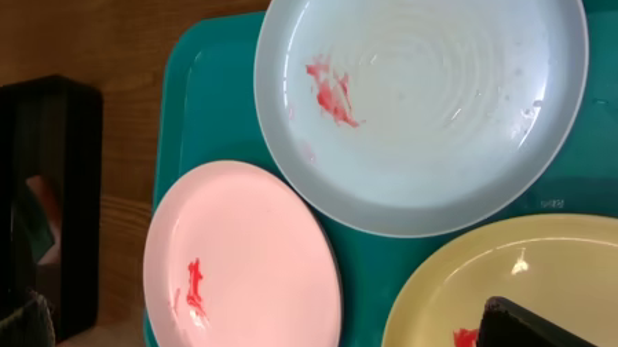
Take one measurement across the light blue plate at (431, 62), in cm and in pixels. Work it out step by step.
Physical size ≈ 18.5 cm
Edges: (255, 74), (587, 74)
Size in pixels = 587 - 255 = 332 px
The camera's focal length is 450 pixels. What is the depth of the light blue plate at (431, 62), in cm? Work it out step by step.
Distance = focal length · physical size / size in pixels = 450 · 18.5 / 332 = 25.1 cm
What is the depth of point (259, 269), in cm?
32.9
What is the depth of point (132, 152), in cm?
43.3
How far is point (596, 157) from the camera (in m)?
0.21
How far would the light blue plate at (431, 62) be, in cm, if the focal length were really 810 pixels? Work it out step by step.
Distance = focal length · physical size / size in pixels = 810 · 18.5 / 332 = 45.1 cm
